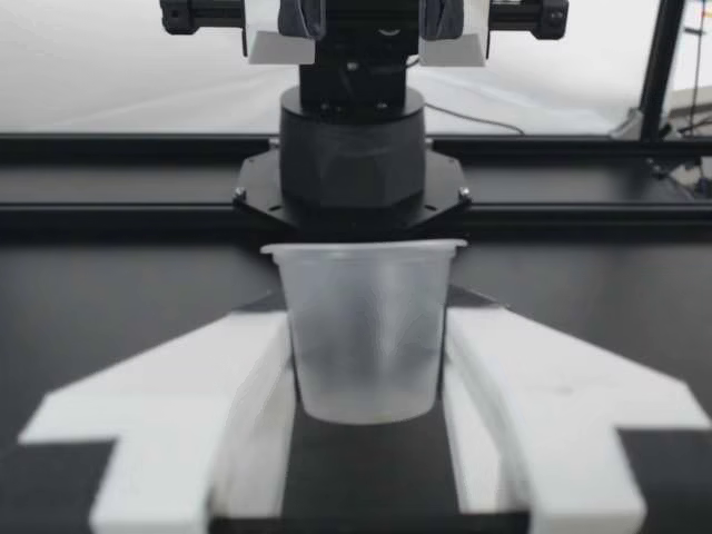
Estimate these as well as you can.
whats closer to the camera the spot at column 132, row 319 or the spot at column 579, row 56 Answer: the spot at column 132, row 319
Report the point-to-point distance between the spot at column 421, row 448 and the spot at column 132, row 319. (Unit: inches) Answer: 8.4 inches
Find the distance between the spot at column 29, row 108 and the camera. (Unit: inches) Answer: 31.1 inches
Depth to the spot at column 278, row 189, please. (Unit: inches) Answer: 22.7 inches
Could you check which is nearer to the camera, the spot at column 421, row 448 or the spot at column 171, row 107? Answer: the spot at column 421, row 448
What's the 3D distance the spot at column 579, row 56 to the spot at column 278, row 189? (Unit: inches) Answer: 15.9 inches
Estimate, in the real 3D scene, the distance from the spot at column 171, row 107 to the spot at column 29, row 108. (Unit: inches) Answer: 6.0 inches
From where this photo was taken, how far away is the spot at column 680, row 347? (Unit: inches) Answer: 17.6 inches
